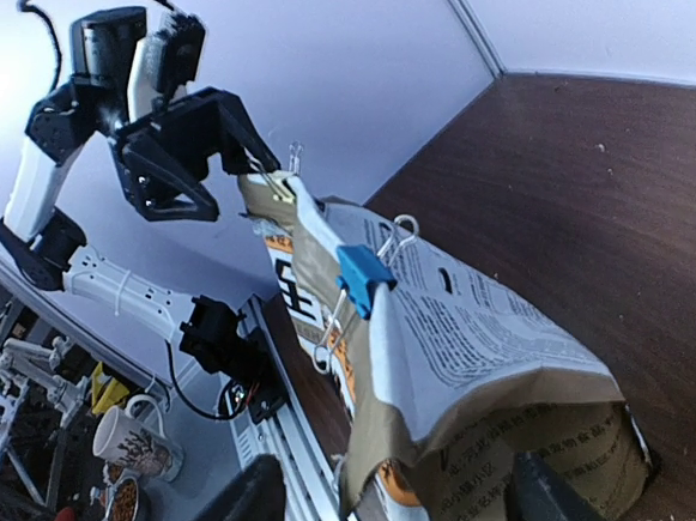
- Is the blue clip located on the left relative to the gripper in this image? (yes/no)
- Yes
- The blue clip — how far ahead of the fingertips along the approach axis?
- 5.7 centimetres
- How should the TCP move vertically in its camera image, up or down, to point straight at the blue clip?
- Up
